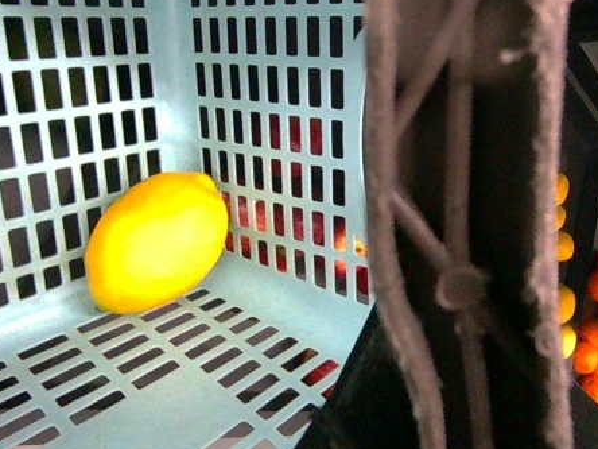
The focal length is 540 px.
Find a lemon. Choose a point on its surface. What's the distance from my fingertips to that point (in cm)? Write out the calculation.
Where the fingertips would meet: at (432, 258), depth ≈ 10.2 cm
Lemon: at (155, 240), depth ≈ 29.3 cm
Forward = object depth − fingertip depth = 29.3 − 10.2 = 19.1 cm
Right of the fingertips ≈ -13.2 cm
Down from the fingertips ≈ 2.6 cm
Total distance = √(forward² + right² + down²) = √(19.1² + (-13.2)² + 2.6²) = 23.4 cm
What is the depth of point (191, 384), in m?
0.255
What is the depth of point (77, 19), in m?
0.278
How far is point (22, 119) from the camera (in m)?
0.264
